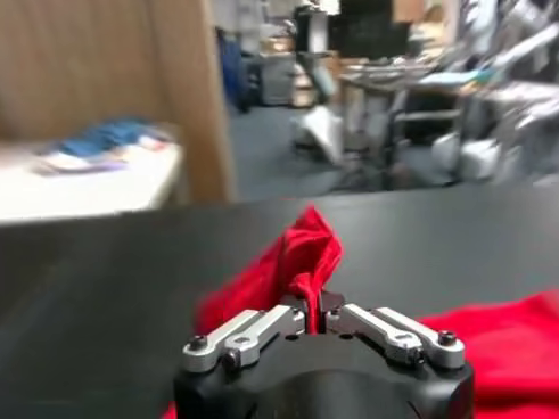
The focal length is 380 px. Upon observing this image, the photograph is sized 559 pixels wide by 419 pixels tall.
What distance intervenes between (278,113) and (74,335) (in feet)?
18.43

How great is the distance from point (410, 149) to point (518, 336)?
3.63 metres

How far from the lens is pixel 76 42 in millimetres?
1206

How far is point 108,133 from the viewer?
0.88 m

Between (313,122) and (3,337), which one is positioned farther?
(313,122)

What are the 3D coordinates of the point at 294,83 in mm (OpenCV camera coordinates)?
(247, -2046, 6088)

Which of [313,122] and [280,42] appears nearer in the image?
[313,122]

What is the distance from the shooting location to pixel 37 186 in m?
0.79

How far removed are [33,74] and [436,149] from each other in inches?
108.20

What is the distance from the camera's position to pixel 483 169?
2.68 metres

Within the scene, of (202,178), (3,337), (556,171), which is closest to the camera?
(3,337)

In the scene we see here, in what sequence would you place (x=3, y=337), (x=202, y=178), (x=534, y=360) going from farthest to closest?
(x=202, y=178) → (x=3, y=337) → (x=534, y=360)

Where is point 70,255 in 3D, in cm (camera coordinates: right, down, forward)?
(-27.5, 6.1, 50.2)

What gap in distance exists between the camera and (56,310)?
1.310 feet

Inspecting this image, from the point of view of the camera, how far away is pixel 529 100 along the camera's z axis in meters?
1.42

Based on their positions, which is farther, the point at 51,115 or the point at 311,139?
the point at 311,139

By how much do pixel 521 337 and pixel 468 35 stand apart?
2.88 m

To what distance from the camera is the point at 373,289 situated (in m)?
0.40

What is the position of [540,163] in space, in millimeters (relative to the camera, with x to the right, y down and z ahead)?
(2179, -385, 3001)

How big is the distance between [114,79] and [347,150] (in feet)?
7.93

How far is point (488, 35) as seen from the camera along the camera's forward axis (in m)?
2.48

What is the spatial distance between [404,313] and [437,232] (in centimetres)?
17.9

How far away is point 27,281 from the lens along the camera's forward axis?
452 mm
